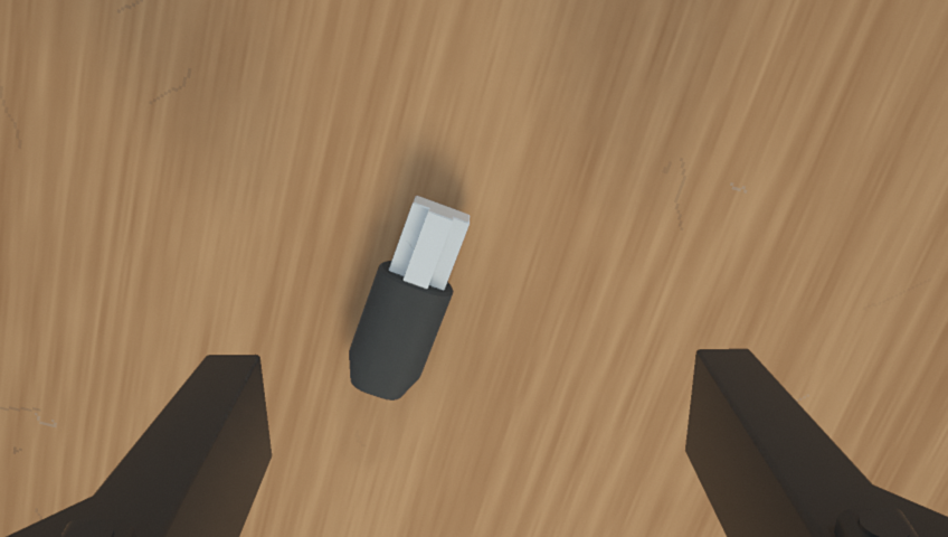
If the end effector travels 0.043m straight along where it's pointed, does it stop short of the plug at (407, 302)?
No
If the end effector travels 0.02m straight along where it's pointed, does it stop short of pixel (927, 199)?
Yes
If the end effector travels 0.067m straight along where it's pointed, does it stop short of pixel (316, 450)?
No
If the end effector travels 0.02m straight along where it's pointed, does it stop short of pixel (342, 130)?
Yes
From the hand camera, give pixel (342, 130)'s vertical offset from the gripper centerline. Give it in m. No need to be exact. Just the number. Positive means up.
0.04
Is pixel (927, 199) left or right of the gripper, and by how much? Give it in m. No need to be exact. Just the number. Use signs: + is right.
0.09
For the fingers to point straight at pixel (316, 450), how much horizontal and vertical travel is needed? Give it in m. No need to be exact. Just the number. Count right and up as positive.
(-0.04, -0.04)
